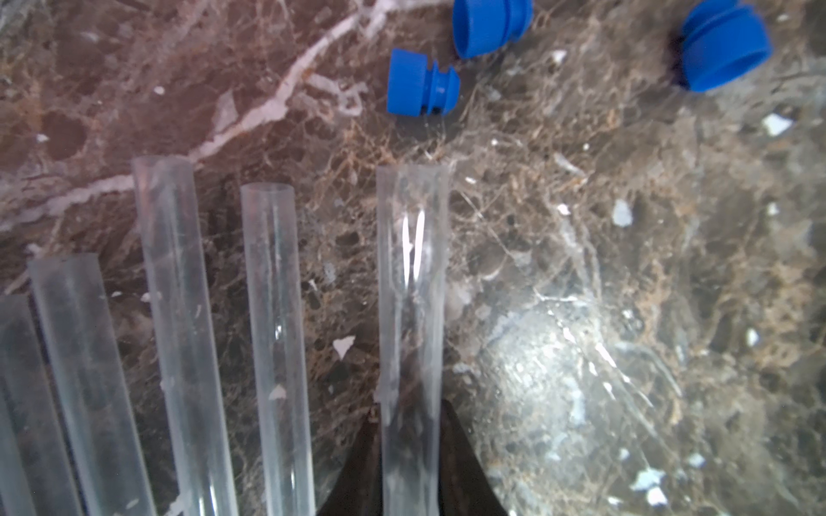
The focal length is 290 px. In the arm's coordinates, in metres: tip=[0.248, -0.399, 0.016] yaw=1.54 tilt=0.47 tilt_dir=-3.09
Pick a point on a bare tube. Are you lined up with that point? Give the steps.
Bare tube: pixel (417, 294)
Spot straight below the gripper: (406, 410)
Error right in the image ≈ 0.004 m
Error up in the image ≈ 0.037 m
Image right, in the arm's axes = (cos(yaw), sin(yaw)) = (cos(1.54), sin(1.54)) = (0.031, 1.000)
Image up, in the arm's axes = (-sin(yaw), cos(yaw)) = (-1.000, 0.031)
Move = error right × image right + error up × image up = 0.004 × (0.031, 1.000) + 0.037 × (-1.000, 0.031) = (-0.037, 0.005) m
Target = tip + move = (0.248, -0.399) + (-0.037, 0.005) = (0.211, -0.394) m
Distance to move = √((-0.037)² + 0.005²) = 0.037 m
Lined up (within 0.02 m)? 0.037 ≥ 0.02, so no
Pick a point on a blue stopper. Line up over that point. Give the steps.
Blue stopper: pixel (423, 90)
Spot straight below the gripper: (406, 410)
Error right in the image ≈ 0.005 m
Error up in the image ≈ 0.092 m
Image right, in the arm's axes = (cos(yaw), sin(yaw)) = (cos(1.54), sin(1.54)) = (0.031, 1.000)
Image up, in the arm's axes = (-sin(yaw), cos(yaw)) = (-1.000, 0.031)
Move = error right × image right + error up × image up = 0.005 × (0.031, 1.000) + 0.092 × (-1.000, 0.031) = (-0.092, 0.008) m
Target = tip + move = (0.248, -0.399) + (-0.092, 0.008) = (0.156, -0.391) m
Distance to move = √((-0.092)² + 0.008²) = 0.092 m
Lined up before the move (within 0.02 m)? 0.092 ≥ 0.02, so no
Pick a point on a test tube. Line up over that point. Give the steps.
Test tube: pixel (268, 201)
Spot straight below the gripper: (406, 410)
Error right in the image ≈ -0.045 m
Error up in the image ≈ 0.066 m
Image right, in the arm's axes = (cos(yaw), sin(yaw)) = (cos(1.54), sin(1.54)) = (0.031, 1.000)
Image up, in the arm's axes = (-sin(yaw), cos(yaw)) = (-1.000, 0.031)
Move = error right × image right + error up × image up = -0.045 × (0.031, 1.000) + 0.066 × (-1.000, 0.031) = (-0.067, -0.043) m
Target = tip + move = (0.248, -0.399) + (-0.067, -0.043) = (0.181, -0.442) m
Distance to move = √((-0.067)² + (-0.043)²) = 0.080 m
Lined up before the move (within 0.02 m)? 0.080 ≥ 0.02, so no
